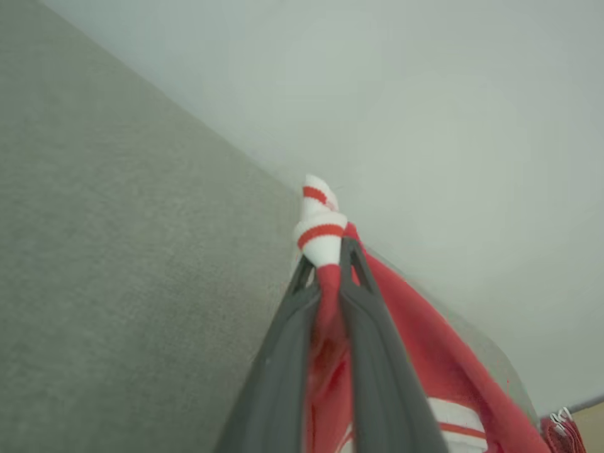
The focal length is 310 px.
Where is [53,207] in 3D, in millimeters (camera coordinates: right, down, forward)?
(-132, -10, 168)

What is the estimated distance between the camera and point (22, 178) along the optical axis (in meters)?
0.17

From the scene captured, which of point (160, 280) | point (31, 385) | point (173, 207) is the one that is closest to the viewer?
point (31, 385)

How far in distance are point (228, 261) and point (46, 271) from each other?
0.10 meters

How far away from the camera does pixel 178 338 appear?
16.7 cm

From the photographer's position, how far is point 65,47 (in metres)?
0.26

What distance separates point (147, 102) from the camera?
0.948 feet

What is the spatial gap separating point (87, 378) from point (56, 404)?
0.54 inches

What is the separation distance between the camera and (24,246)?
0.484 feet

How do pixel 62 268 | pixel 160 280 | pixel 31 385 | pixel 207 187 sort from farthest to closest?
pixel 207 187 → pixel 160 280 → pixel 62 268 → pixel 31 385

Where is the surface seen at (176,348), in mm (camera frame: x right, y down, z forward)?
(-67, 66, 163)

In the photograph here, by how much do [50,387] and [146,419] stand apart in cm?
4.1

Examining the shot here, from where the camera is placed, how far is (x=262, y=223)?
0.935 feet

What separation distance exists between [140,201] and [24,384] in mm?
118

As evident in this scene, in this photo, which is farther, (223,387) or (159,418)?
(223,387)

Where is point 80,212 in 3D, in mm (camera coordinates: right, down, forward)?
(-123, -8, 176)

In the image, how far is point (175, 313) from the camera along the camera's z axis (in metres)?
0.17

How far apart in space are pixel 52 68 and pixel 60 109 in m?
0.05

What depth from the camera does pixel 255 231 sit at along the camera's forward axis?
0.27 m

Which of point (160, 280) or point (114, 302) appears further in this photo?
point (160, 280)

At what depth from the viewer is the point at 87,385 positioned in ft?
0.43

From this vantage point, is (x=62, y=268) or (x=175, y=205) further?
(x=175, y=205)

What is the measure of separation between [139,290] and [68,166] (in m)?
0.09
